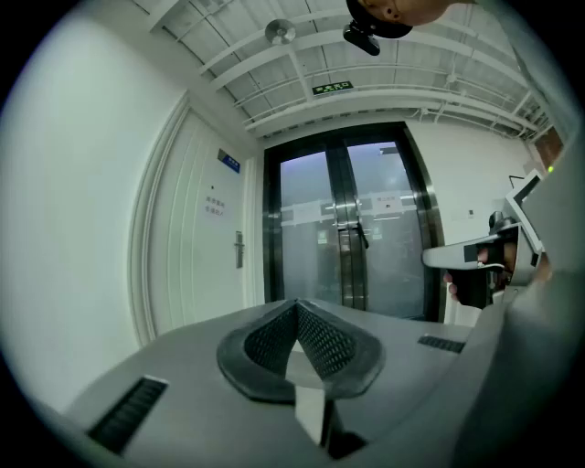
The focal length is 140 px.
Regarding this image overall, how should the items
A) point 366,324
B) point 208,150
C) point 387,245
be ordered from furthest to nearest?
point 387,245
point 208,150
point 366,324

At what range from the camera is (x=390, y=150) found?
1320 millimetres

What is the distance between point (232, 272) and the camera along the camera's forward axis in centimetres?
109.3

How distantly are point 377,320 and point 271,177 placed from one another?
1.865 meters

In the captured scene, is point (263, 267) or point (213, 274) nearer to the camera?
point (213, 274)

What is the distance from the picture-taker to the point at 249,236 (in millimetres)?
1310

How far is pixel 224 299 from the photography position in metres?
0.962

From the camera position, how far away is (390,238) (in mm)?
1217

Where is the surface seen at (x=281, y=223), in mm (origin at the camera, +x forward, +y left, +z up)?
(1644, 151, 122)

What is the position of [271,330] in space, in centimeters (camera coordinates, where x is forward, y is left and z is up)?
(7.4, 1.4, -5.9)

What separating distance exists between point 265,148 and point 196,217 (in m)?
1.456

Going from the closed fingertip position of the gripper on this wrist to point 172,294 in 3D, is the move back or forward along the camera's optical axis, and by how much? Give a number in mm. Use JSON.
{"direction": "forward", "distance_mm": 486}

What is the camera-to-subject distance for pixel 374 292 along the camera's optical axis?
46.26 inches

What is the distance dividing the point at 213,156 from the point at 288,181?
0.947 meters

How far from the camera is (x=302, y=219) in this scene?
1.564 meters

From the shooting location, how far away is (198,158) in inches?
32.33

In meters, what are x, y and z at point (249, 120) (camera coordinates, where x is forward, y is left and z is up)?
(1.310, 0.512, 1.333)

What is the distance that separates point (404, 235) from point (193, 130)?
2.057m

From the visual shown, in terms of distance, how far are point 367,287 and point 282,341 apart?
1.413 metres

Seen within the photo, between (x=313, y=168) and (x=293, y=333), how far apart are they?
5.811 ft

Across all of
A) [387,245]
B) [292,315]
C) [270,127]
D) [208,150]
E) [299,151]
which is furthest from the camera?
[299,151]

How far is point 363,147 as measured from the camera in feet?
4.680

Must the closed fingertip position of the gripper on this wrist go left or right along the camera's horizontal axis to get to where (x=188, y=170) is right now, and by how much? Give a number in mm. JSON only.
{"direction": "left", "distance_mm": 716}

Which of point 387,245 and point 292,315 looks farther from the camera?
point 387,245

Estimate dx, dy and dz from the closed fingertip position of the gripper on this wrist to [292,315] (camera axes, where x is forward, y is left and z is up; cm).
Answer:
(-1.5, 0.9, -0.9)

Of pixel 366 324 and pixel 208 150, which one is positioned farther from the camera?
pixel 208 150

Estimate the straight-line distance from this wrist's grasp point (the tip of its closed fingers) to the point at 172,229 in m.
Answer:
0.898
